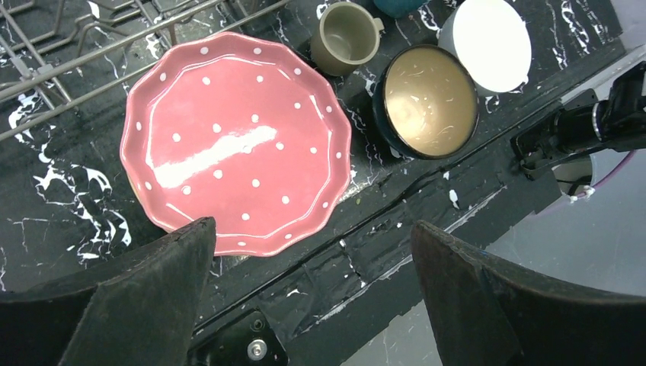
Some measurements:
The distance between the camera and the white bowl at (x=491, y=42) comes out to 383 mm.
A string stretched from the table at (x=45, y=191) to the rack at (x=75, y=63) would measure 115 mm.
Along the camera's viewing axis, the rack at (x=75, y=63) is 261 mm out.
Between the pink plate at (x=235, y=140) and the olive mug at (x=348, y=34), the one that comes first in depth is the pink plate.
